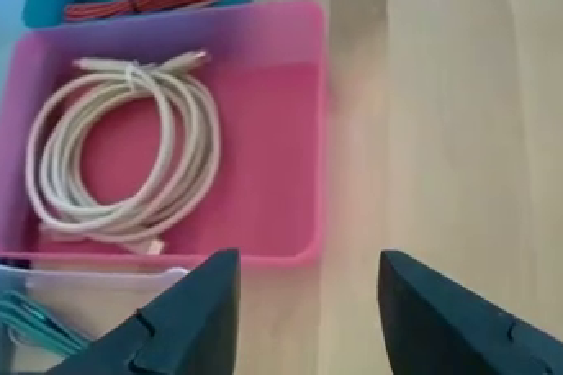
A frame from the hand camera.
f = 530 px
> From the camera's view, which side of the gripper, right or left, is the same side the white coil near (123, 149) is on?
left
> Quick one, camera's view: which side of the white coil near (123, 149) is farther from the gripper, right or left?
left
